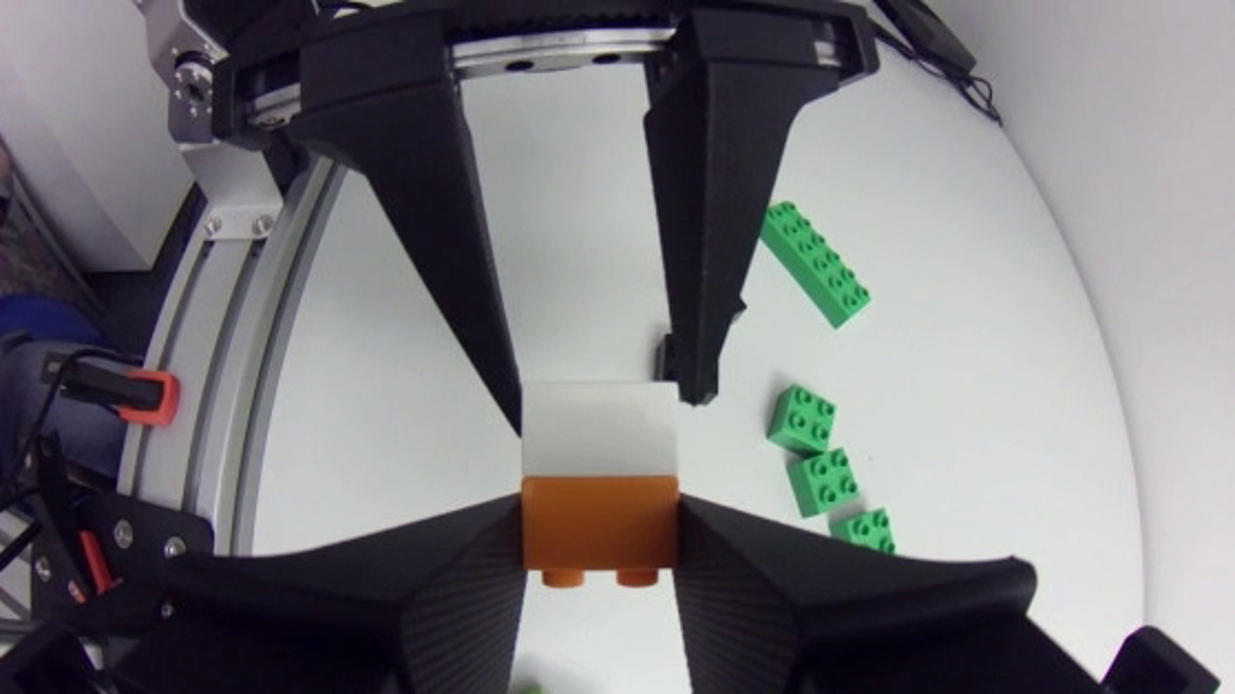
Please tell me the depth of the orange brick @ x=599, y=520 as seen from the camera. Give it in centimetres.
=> 9.6
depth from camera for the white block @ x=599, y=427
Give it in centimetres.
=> 9.9
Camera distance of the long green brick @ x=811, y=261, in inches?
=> 12.5
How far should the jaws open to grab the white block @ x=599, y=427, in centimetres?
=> 1.8
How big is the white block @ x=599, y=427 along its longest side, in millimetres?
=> 30
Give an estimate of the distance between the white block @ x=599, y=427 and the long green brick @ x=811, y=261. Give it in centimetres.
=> 27.3
